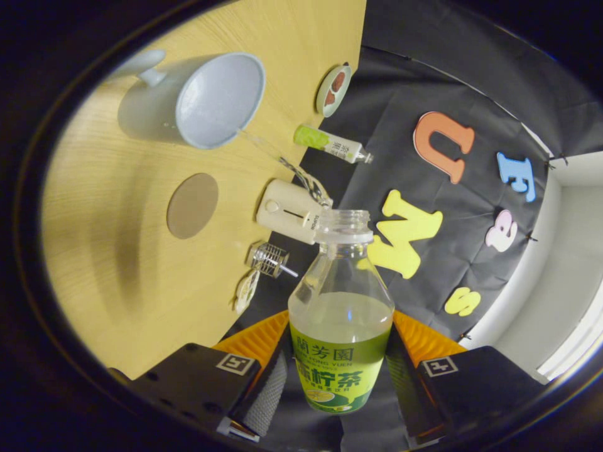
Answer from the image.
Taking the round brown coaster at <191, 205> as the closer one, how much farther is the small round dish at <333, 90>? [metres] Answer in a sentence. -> It's 0.166 m deeper.
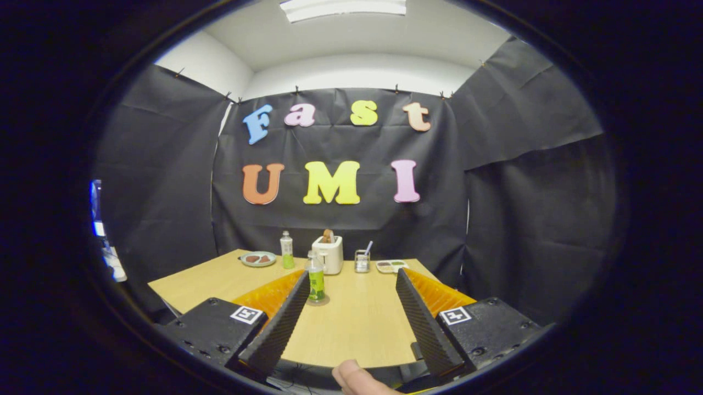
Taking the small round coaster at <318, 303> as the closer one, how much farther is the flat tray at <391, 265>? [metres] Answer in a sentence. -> It's 0.328 m deeper.
